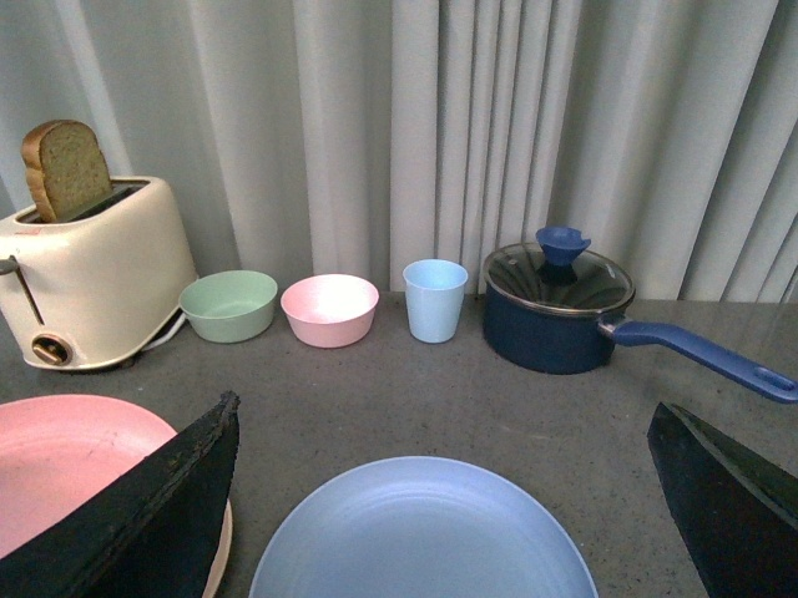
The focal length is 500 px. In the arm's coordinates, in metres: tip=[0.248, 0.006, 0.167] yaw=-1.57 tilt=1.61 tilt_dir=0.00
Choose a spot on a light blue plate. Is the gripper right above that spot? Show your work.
Light blue plate: at (424, 536)
Going straight down, the gripper lands: below the image
Offset right in the image ≈ 0.004 m
Offset up in the image ≈ 0.170 m
Image right, in the arm's axes = (cos(yaw), sin(yaw)) = (cos(-1.57), sin(-1.57)) = (0.001, -1.000)
Image up, in the arm's axes = (-sin(yaw), cos(yaw)) = (1.000, 0.001)
Move = offset right × image right + offset up × image up = 0.004 × (0.001, -1.000) + 0.170 × (1.000, 0.001) = (0.170, -0.004) m
New position = tip + move = (0.248, 0.006) + (0.170, -0.004) = (0.418, 0.002) m
Distance to move = √(0.170² + (-0.004)²) = 0.170 m
Lined up (within 0.02 m)? 0.170 ≥ 0.02, so no
